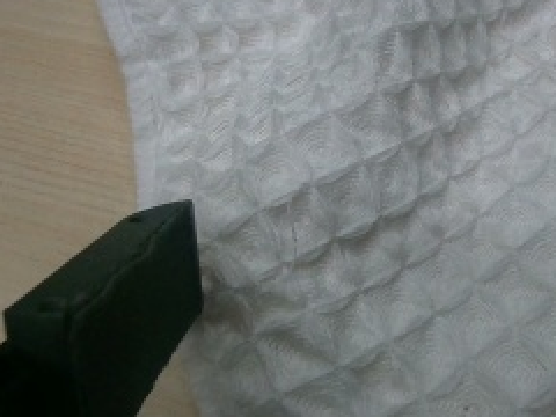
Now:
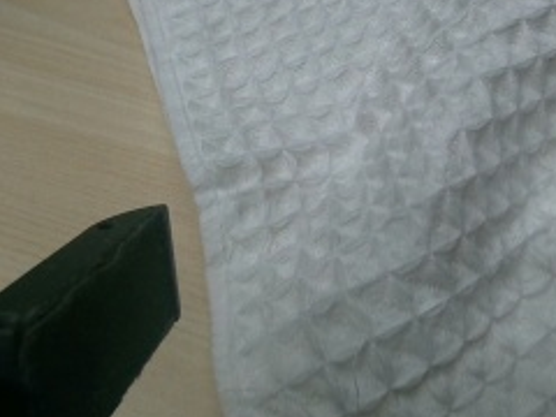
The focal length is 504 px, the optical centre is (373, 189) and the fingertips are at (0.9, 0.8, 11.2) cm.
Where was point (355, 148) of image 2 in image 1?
[303, 27]
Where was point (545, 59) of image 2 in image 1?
out of view
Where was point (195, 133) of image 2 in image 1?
[126, 7]
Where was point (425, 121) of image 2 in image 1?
out of view
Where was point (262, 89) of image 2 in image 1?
out of view
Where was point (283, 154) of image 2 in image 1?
[224, 29]
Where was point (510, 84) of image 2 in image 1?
out of view
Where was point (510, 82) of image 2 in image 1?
out of view
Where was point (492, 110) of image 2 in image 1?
out of view
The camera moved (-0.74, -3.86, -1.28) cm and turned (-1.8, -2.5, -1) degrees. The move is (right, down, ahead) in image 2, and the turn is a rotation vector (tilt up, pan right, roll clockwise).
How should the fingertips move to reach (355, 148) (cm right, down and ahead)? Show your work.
In image 1: (303, 27)
Lens distortion: small
With the camera's turn undone = (303, 27) rotated by (1.8, 2.5, 1) degrees = (328, 9)
Shift in y = 9 - 148 = -139 px
Pixels from centre = 9 - 189 = -180 px
Depth = (focal length * move down - pixels from centre * move ahead) / shift = (504 * (-3.86) - (-180) * (-1.28)) / (-139) = (-1945.44 - 230.4) / (-139) = -2175.84 / (-139) = 15.7 cm
Right of the camera = (x - centre x) * depth / focal length = (355 - 373) * 15.7 / 504 = -0.6 cm
Down from the camera = (y - centre y) * depth / focal length = (148 - 189) * 15.7 / 504 = -1.3 cm
From the fingertips = (right, down, depth) - fingertips = (-0.6, -1.3, 15.7) - (0.9, 0.8, 11.2) = (-1.5, -2.1, 4.5) cm
Between the fingers? no
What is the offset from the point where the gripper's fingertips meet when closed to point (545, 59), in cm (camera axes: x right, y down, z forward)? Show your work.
In image 1: out of view, so can't triangulate
Depth by eye ≈ 14.2 cm
Right of the camera = (x - centre x) * depth / focal length = (545 - 373) * 14.2 / 504 = 4.8 cm
Down from the camera = (y - centre y) * depth / focal length = (59 - 189) * 14.2 / 504 = -3.7 cm
From the fingertips = (right, down, depth) - fingertips = (4.8, -3.7, 14.2) - (0.9, 0.8, 11.2) = (3.9, -4.5, 3.0) cm
Between the fingers? no
